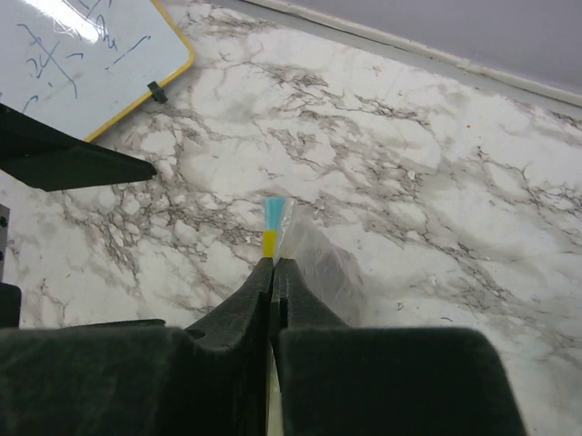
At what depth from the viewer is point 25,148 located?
0.178 m

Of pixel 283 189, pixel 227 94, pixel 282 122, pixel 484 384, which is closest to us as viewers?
pixel 484 384

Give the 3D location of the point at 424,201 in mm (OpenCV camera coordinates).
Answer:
(148, -21, 403)

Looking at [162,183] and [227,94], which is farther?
[227,94]

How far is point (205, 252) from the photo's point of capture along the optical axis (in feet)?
1.415

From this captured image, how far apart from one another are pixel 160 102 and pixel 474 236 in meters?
0.435

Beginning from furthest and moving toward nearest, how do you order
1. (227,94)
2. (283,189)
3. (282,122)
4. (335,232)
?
(227,94)
(282,122)
(283,189)
(335,232)

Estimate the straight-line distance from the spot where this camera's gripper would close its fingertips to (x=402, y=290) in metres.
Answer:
0.262

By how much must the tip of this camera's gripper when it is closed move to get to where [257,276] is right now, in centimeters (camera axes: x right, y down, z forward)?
(-0.5, 0.0, -3.1)

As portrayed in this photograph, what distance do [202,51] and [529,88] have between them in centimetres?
45.2

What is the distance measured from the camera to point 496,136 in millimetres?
413

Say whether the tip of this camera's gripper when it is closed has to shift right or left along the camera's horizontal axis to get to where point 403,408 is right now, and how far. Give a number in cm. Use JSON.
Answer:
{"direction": "right", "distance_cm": 1.6}

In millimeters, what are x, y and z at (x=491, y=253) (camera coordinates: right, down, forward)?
(207, 36, 370)

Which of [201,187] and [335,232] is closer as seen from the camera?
[335,232]

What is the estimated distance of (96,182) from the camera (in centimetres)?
21.5

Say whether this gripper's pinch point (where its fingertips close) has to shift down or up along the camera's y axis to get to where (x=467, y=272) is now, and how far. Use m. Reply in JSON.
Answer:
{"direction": "down", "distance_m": 0.036}

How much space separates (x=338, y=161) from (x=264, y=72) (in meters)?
0.184

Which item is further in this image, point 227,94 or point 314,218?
point 227,94

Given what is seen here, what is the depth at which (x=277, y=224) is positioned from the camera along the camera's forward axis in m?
0.151

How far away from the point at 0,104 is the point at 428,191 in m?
0.378

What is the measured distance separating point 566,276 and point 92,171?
1.383 ft

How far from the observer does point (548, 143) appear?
398 mm

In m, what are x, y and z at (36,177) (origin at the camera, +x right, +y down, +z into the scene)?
(-0.146, -0.024, 0.202)

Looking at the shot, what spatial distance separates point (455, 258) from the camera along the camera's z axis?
0.376 m

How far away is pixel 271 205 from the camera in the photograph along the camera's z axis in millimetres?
156

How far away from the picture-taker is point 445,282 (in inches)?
14.53

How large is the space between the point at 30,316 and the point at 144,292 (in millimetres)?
157
